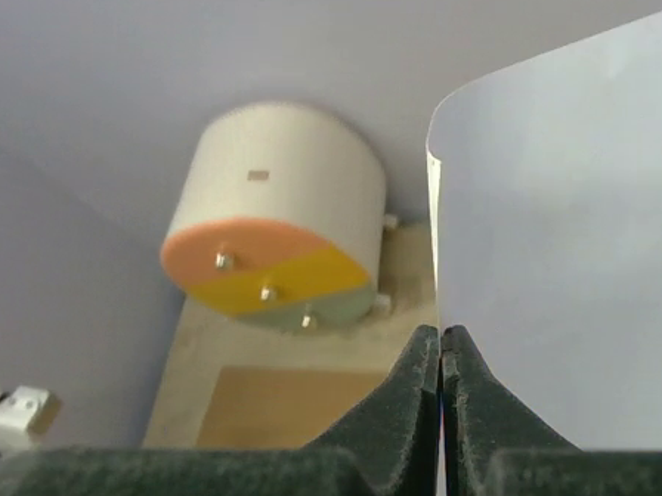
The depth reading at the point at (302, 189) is 67 cm.
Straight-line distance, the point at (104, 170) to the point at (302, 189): 39 cm.
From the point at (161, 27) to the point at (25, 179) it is 37 cm.
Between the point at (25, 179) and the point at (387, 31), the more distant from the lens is the point at (25, 179).
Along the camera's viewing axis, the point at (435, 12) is 60 cm out.
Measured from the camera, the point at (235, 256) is 72 cm away.
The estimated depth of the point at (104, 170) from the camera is 95 cm.
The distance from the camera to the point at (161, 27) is 70 cm.
